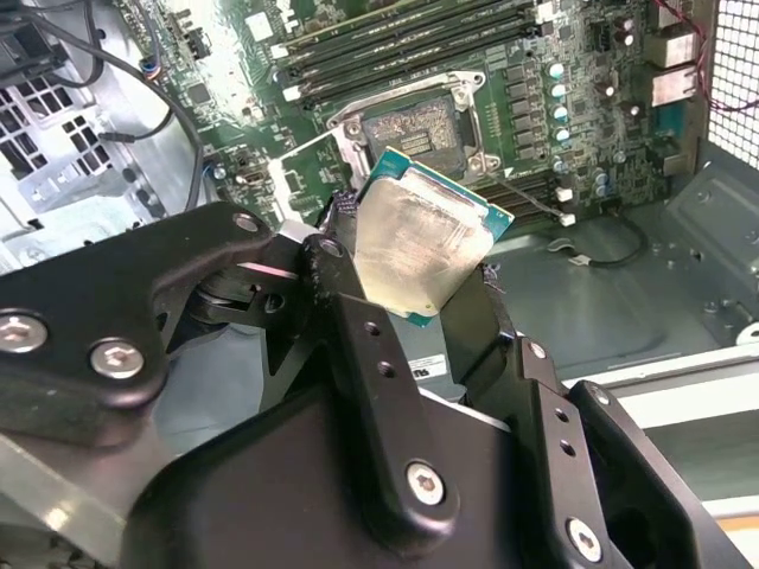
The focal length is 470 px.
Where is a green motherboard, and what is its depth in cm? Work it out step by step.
Position in the image: (547, 97)
Endpoints: (191, 112), (686, 112)
Span in pixels = 686 - 191 = 495 px
Physical span ~ 30.7 cm
Distance = focal length * physical span / span in pixels = 470 * 30.7 / 495 = 29.1 cm
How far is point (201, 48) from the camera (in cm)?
27.9
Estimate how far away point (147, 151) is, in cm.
33.0
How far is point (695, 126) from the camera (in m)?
0.275
